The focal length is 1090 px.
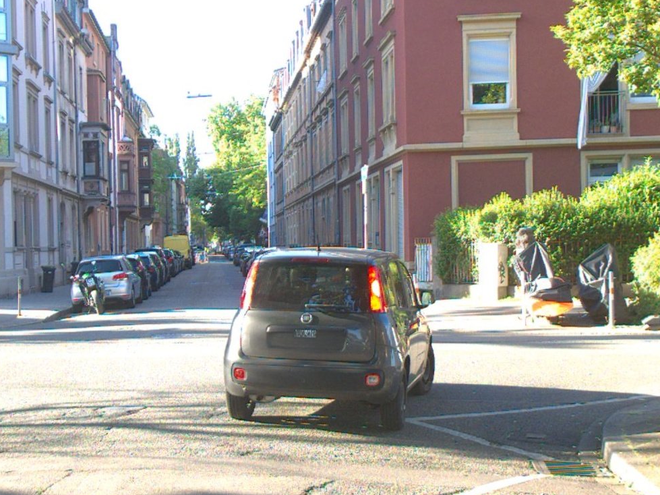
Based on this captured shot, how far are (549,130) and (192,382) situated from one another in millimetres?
20156

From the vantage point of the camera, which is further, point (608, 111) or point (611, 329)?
point (608, 111)

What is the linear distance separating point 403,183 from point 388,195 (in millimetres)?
3371

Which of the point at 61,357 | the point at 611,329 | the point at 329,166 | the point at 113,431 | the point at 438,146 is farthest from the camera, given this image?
the point at 329,166

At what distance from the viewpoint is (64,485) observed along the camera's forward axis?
6.87 metres

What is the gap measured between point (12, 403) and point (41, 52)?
3304 cm

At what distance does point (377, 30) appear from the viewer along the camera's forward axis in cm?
3582

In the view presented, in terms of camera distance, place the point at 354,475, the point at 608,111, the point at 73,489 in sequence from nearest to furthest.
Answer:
the point at 73,489, the point at 354,475, the point at 608,111

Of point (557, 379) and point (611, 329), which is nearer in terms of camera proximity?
point (557, 379)

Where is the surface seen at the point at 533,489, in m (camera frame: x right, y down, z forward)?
(1.35, 1.54, 7.36)

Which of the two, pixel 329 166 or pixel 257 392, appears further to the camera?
pixel 329 166

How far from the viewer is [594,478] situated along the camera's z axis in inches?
311

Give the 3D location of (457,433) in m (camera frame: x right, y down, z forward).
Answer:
(1.09, 1.52, 9.46)

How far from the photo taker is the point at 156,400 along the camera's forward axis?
1094 cm

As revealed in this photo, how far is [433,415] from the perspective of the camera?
1031 centimetres

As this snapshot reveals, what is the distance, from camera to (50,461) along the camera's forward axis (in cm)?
783

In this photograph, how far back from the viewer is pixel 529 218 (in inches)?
1032

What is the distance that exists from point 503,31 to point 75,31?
2599 cm

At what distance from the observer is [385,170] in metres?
34.8

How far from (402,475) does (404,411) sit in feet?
6.05

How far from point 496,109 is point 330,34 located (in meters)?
20.0

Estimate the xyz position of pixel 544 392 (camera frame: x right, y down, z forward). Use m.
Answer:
(2.31, 1.49, 11.94)

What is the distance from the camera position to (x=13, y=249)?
114 ft
